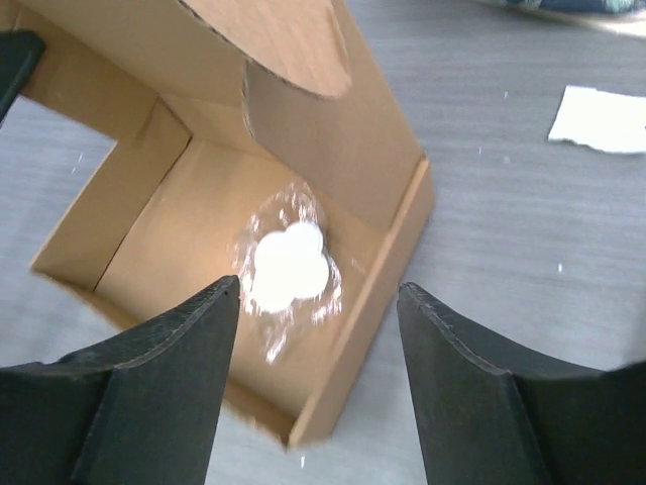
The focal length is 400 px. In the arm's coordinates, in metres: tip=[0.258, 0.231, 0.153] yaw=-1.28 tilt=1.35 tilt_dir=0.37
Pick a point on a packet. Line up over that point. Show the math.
Packet: pixel (288, 265)
Where the gripper would land: (380, 355)
Error right in the picture ≈ -0.065 m
Error up in the picture ≈ 0.069 m
Picture right, in the arm's axes = (cos(yaw), sin(yaw)) = (cos(-1.28), sin(-1.28)) = (0.287, -0.958)
Picture up, in the arm's axes = (-sin(yaw), cos(yaw)) = (0.958, 0.287)
Move = error right · picture right + error up · picture up = -0.065 · (0.287, -0.958) + 0.069 · (0.958, 0.287) = (0.047, 0.082) m
New position = tip + move = (0.258, 0.231) + (0.047, 0.082) = (0.305, 0.313) m
Distance to move = √(0.047² + 0.082²) = 0.095 m
Lined up before moving (within 0.02 m)? 0.095 ≥ 0.02, so no
